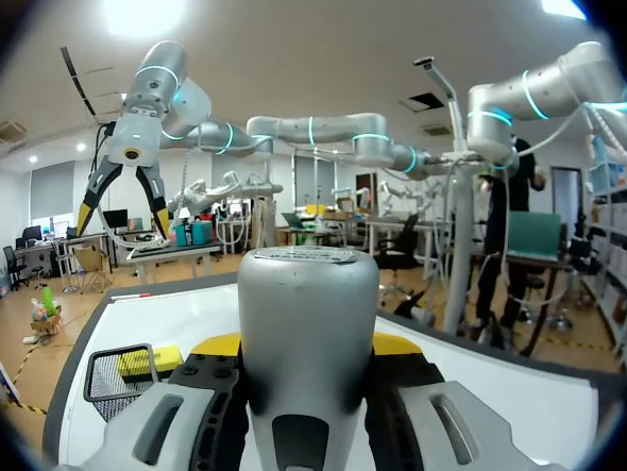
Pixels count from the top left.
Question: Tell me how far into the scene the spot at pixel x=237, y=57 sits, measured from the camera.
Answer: 1.78 meters.

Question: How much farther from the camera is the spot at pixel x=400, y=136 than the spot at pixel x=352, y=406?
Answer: 4.30 meters.

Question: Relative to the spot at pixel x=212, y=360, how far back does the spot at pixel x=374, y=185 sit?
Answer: 5.57 meters.

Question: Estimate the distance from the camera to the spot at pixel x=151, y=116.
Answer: 0.25 meters.

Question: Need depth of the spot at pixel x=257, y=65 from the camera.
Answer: 1.99 meters.

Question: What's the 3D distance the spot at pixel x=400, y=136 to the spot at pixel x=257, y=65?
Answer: 3.49 meters.

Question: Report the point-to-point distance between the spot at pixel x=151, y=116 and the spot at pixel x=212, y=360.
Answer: 0.37 meters.

